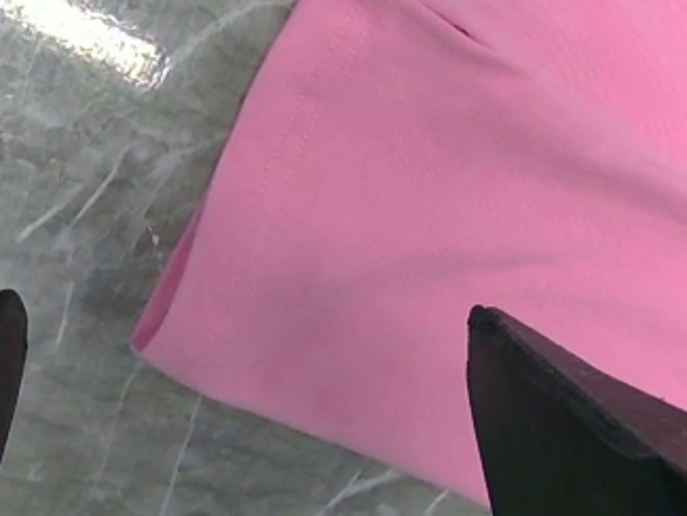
Query: Please give distance of pixel (472, 91) from pixel (284, 449). Measure in cm.
Result: about 12.9 centimetres
Query: Would you say pixel (400, 449) lies more than 20 centimetres from where the camera is?
Result: yep
Query: how far away is pixel (506, 68) from the camera in this shot
Measure in cm.
Result: about 26.7 centimetres
Query: 50 centimetres — is pixel (472, 91) closer than that to the camera?
Result: yep
Query: Estimate how far from the lens pixel (75, 491) is. Measure in cm.
Result: about 25.0 centimetres
Query: distance camera pixel (170, 377)
Measure in cm.
Result: about 25.3 centimetres
